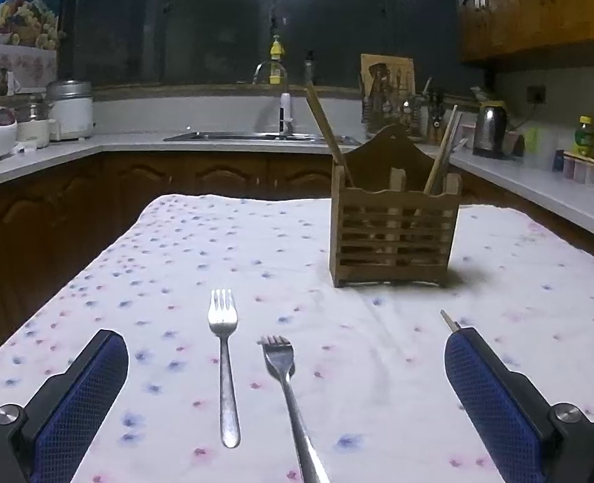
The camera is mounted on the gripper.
Q1. Measure how far the surface at (x=410, y=209) and the surface at (x=433, y=217) are from each other.
A1. 31 mm.

Q2. Estimate how far from the lens the surface at (x=433, y=217) is.
A2. 428 mm.

Q3. Depth of the surface at (x=324, y=200) minus depth of the surface at (x=78, y=310)?
A3. 417 mm.

